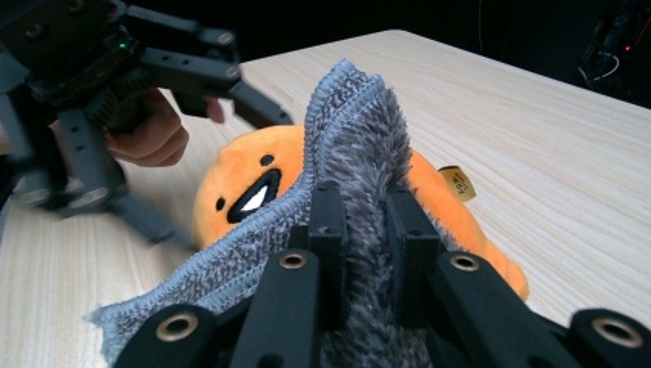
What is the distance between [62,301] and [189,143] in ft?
0.595

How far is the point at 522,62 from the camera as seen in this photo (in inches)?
53.37

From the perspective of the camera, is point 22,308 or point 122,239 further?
point 122,239

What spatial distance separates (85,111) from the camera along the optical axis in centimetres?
15.5

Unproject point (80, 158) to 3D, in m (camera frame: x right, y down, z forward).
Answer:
(-0.104, -0.011, 0.142)

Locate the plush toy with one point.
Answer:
(244, 177)

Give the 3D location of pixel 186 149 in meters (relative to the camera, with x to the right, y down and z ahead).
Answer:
(-0.139, -0.036, 0.335)

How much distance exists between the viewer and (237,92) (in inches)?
6.54

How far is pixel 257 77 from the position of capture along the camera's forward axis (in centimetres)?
47.7

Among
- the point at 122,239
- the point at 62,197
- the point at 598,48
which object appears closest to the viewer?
the point at 62,197

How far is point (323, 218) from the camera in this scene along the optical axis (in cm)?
7.7

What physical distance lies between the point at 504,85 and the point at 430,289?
44.0 centimetres

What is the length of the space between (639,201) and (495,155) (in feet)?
0.350

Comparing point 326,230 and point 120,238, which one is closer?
point 326,230

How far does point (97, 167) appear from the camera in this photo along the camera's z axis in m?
0.141

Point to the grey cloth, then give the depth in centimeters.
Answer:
[361,131], 9.1 centimeters

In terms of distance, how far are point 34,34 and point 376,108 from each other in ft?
0.507

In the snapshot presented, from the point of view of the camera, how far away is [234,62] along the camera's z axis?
0.177m

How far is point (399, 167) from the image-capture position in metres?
0.097
